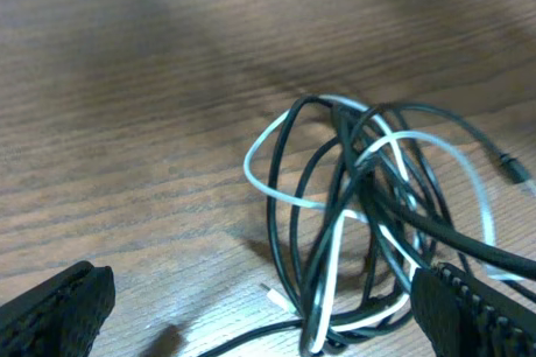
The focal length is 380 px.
Query: Advance the TCP 10 cm along its approach direction: would it remain short of the small plug at pixel <513, 168>?
Result: yes
Query: Estimate the left/right move needed to align the gripper with the small plug at pixel <513, 168>. Reply in plain English.
Result: 19 cm right, more or less.
